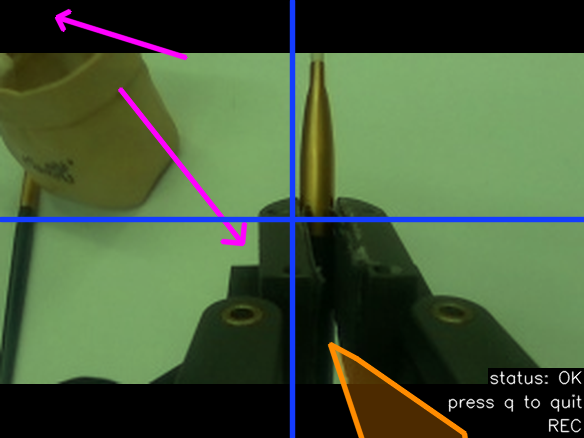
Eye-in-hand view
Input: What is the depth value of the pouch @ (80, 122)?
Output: 0.210 meters
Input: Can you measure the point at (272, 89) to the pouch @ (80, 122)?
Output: 0.120 meters
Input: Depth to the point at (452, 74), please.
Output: 0.271 meters
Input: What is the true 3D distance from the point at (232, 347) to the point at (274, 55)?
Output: 0.278 meters
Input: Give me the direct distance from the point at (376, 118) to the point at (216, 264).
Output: 0.116 meters
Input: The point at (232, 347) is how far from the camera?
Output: 0.063 meters
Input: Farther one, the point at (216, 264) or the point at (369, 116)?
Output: the point at (369, 116)
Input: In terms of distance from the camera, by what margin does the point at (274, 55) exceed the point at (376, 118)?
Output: 0.054 meters
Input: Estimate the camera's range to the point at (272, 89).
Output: 0.293 meters
